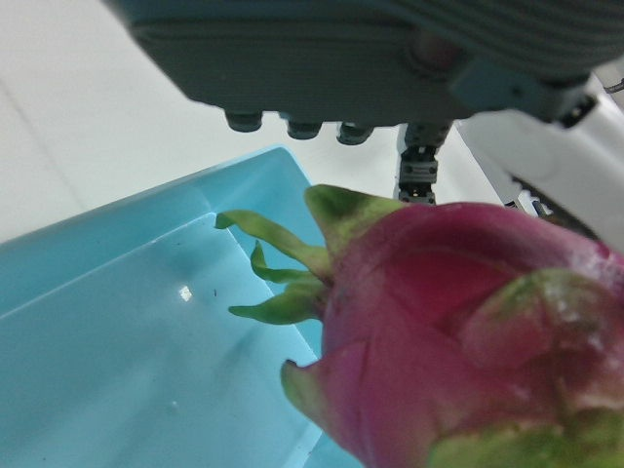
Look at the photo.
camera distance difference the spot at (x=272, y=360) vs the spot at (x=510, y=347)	287 mm
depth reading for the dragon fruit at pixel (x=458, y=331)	101 mm
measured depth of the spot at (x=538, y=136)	89 mm
